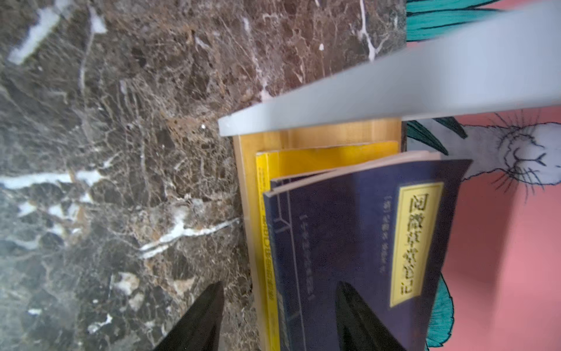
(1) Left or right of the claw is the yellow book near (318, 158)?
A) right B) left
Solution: A) right
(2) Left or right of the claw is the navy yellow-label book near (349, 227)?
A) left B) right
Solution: B) right
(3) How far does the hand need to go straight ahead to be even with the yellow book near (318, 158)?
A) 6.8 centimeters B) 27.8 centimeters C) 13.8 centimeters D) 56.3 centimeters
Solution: A) 6.8 centimeters
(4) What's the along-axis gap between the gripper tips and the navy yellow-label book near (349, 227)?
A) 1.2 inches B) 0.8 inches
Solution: A) 1.2 inches
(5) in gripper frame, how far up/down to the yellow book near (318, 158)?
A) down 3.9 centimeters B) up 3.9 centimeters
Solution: B) up 3.9 centimeters
